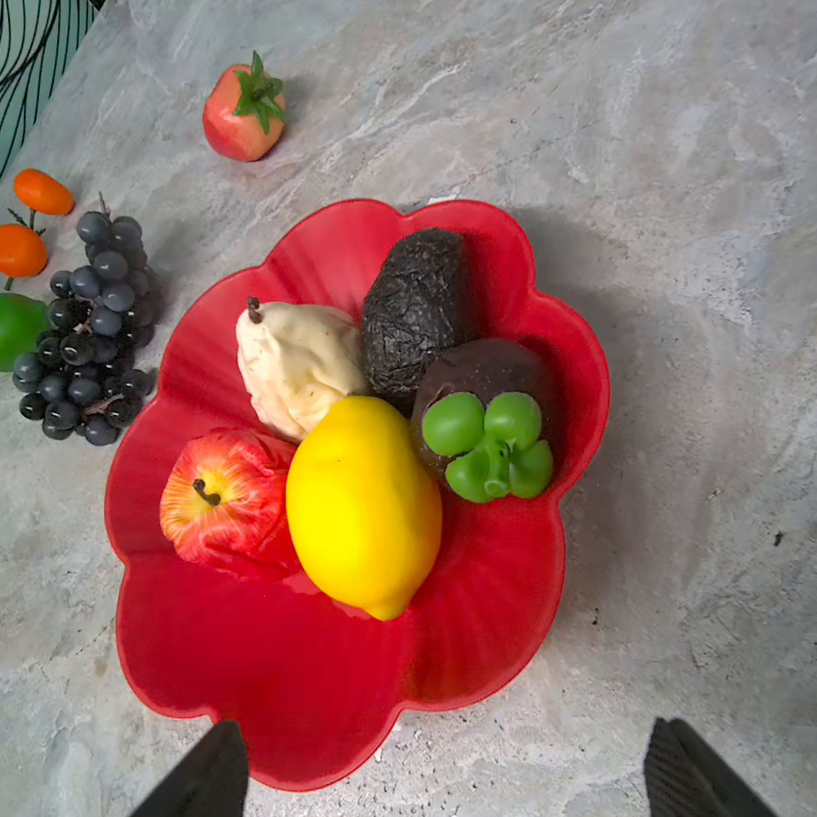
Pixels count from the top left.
Operator: Is the red apple at column 220, row 508 to your left, gripper-wise? Yes or no?
Robot: yes
Operator: Is the red fruit bowl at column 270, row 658 to your left, gripper-wise? Yes or no?
Robot: yes
Operator: Is the yellow lemon at column 364, row 508 to your left, gripper-wise? Yes or no?
Robot: yes
Operator: What's the camera depth reading for the red apple at column 220, row 508? No need to be exact. Reply in plain English.
Robot: The estimated depth of the red apple at column 220, row 508 from the camera is 9 inches.
